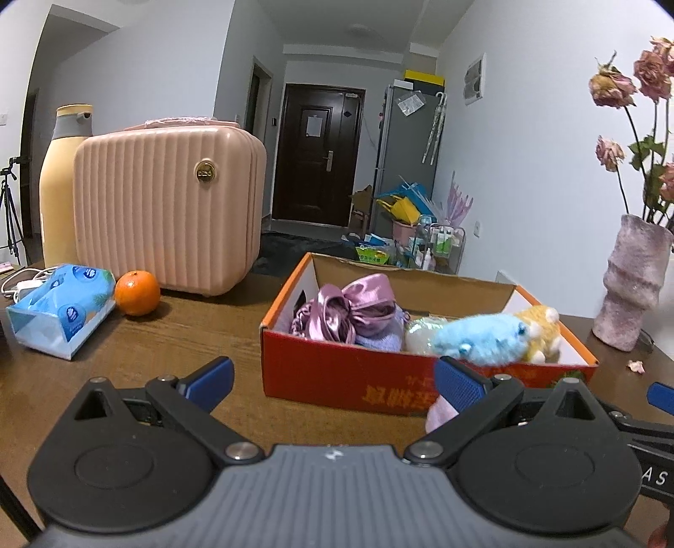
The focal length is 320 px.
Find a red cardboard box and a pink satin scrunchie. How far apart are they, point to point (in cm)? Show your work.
Red cardboard box: at (300, 369), depth ≈ 24.6 cm
Pink satin scrunchie: at (363, 307), depth ≈ 31.1 cm
Offset in the image plane ≈ 7.2 cm
Depth offset = 31.1 - 24.6 = 6.5 cm
Distance = √(offset in the image plane² + depth offset²) = √(7.2² + 6.5²) = 9.7 cm
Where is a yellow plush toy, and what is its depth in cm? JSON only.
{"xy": [541, 318], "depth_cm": 28.2}
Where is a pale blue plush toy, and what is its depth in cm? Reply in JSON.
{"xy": [488, 339], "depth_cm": 21.6}
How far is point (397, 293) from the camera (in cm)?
45.6
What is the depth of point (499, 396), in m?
0.081
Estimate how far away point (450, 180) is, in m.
2.296
